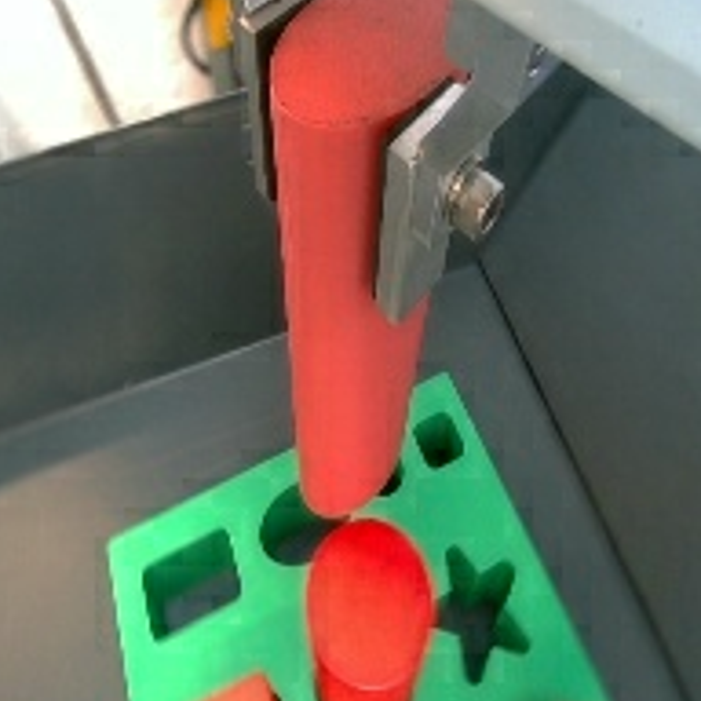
Question: Is the point at (418, 392) nearer to the point the photo was taken from than the point at (290, 125)?
(1) No (2) Yes
Answer: 1

Question: How far from the camera would you say the point at (63, 403) is?
(1) 0.77 metres (2) 0.42 metres
Answer: 2

Question: Of the point at (428, 49) and the point at (213, 502), which sits deeper in the scene?
(1) the point at (213, 502) (2) the point at (428, 49)
Answer: 1

Question: I'm wondering how far the point at (67, 454) is from the point at (290, 125).
(1) 0.93 metres (2) 0.37 metres (3) 0.59 metres
Answer: 2

Question: Estimate, in the real 3D scene, the distance from the point at (428, 49) to the point at (63, 403).
(1) 0.76 metres (2) 0.39 metres (3) 1.47 metres (4) 2.85 metres
Answer: 2

Question: distance the point at (213, 502) and the point at (418, 392)
(1) 0.02 metres (2) 0.14 metres (3) 0.03 metres (4) 0.07 metres
Answer: 2

Question: How far back from the lens is the point at (118, 363)?
(1) 0.42 metres (2) 0.29 metres
Answer: 1

Question: how far away is the point at (67, 454) from the camera in this shot
(1) 0.41 metres (2) 1.41 metres (3) 0.76 metres
Answer: 1

